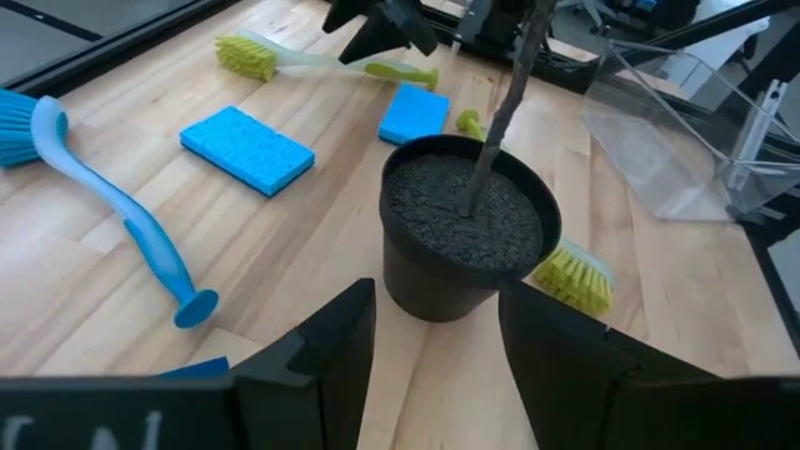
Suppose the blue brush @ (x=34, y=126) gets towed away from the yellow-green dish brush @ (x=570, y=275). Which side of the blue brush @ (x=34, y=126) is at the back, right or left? Right
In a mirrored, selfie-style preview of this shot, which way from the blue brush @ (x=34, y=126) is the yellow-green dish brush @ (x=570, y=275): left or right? Left
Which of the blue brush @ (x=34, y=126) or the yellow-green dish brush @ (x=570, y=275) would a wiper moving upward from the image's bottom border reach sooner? The yellow-green dish brush
